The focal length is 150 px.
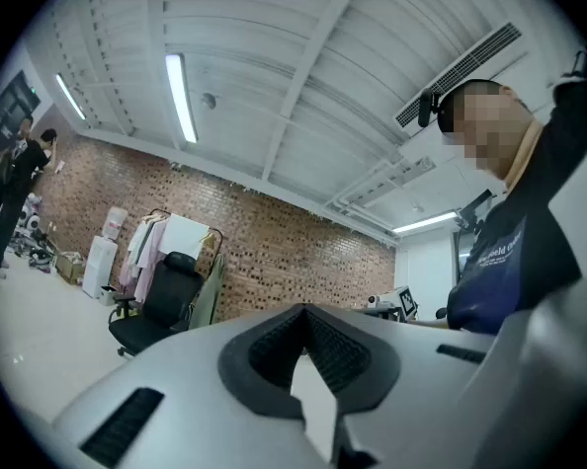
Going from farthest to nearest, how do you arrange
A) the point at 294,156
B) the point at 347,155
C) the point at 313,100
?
1. the point at 294,156
2. the point at 347,155
3. the point at 313,100

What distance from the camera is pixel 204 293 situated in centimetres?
155.5

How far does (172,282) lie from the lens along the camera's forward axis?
3.843ft

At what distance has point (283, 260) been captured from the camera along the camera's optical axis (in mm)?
2388

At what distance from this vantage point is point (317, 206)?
2.81 m

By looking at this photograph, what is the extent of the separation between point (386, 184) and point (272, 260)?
2.20 m

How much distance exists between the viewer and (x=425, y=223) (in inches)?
79.63

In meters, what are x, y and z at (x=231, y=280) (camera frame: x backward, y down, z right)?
(-2.071, 0.680, -0.901)

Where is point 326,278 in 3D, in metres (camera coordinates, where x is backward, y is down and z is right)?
(-2.576, 0.798, 0.584)

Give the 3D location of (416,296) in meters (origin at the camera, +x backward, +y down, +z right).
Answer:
(-2.547, 1.391, 2.645)

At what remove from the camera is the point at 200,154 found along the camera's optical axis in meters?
2.32

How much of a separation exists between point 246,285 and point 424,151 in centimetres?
274.0

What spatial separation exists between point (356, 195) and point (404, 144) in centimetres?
151.3

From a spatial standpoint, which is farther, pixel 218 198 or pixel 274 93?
pixel 218 198

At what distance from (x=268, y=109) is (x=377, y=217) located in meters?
2.55

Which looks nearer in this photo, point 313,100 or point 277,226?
point 313,100

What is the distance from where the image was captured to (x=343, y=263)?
2.76m

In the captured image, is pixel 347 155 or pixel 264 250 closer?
pixel 347 155

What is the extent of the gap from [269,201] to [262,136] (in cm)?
104.8

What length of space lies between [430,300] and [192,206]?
470.0cm

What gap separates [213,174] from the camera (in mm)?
2273

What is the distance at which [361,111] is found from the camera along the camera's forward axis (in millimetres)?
1193

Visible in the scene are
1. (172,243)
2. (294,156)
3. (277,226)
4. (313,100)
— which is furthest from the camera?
(277,226)
